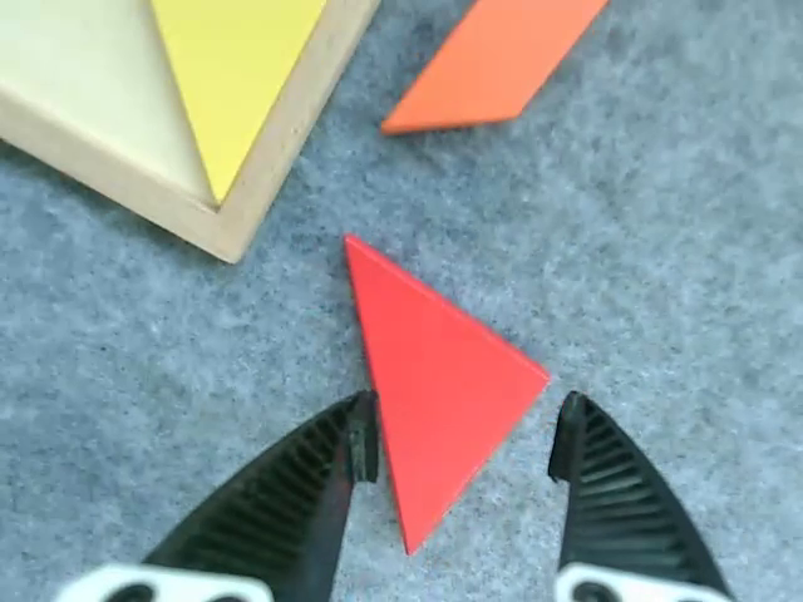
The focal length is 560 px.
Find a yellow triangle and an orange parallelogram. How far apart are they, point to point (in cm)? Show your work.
Yellow triangle: at (231, 62), depth ≈ 13.5 cm
Orange parallelogram: at (497, 57), depth ≈ 13.8 cm
Difference in the image plane ≈ 6.4 cm
Depth difference = 13.8 − 13.5 = 0.3 cm
Total distance = √(difference in the image plane² + depth difference²) = √(6.4² + 0.3²) = 6.4 cm
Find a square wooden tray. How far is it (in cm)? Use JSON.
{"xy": [274, 139], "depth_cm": 14.0}
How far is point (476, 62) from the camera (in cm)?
13.8
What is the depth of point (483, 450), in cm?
15.4
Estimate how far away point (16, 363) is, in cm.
15.7
